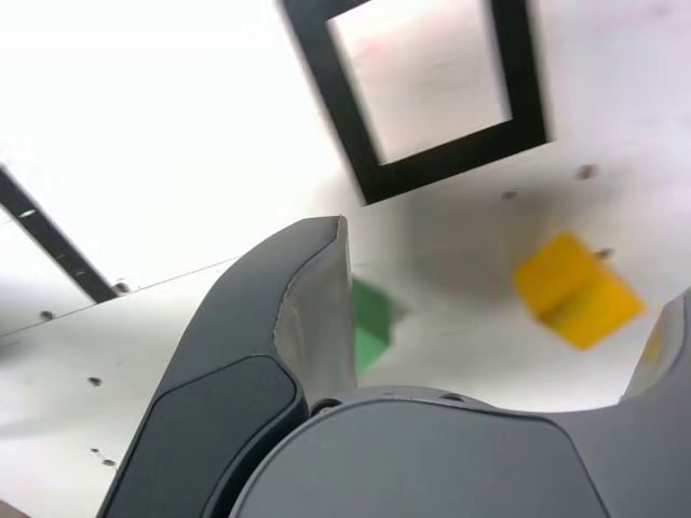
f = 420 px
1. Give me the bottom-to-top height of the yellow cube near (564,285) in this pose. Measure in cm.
5
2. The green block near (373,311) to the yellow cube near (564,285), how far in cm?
10
